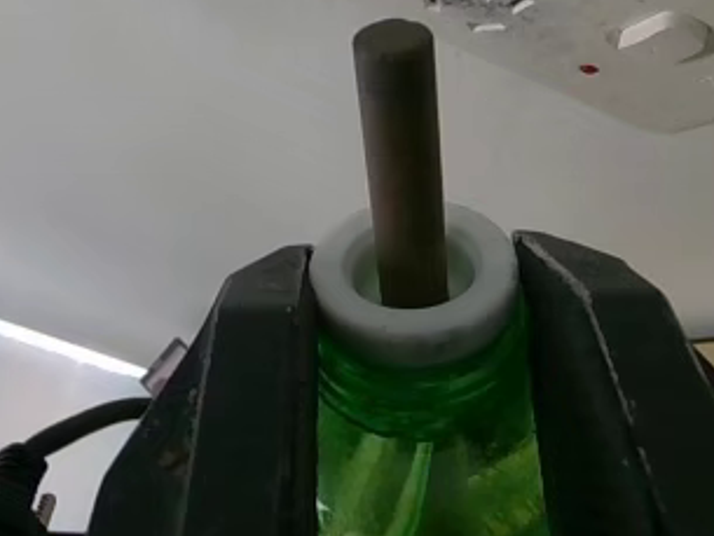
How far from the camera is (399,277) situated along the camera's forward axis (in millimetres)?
94

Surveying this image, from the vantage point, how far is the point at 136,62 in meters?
0.369

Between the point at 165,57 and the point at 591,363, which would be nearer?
the point at 591,363

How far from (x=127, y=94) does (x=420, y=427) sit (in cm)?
34.7

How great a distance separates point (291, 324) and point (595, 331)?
25mm

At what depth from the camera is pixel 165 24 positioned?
1.064ft

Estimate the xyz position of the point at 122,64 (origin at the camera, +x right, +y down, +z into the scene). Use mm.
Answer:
(-99, -85, 377)

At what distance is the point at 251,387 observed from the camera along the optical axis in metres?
0.071

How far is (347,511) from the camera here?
0.101 metres

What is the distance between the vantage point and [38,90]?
43.8cm

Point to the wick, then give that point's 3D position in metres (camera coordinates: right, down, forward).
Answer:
(401, 141), at (0.004, -0.012, 0.086)

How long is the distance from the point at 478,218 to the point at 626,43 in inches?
4.70

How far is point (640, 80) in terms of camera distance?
0.217 meters

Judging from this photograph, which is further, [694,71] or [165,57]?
[165,57]

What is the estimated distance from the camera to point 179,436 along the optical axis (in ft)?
0.227

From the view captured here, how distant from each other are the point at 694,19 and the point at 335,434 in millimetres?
130

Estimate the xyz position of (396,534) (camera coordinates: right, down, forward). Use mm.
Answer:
(4, 28, 101)
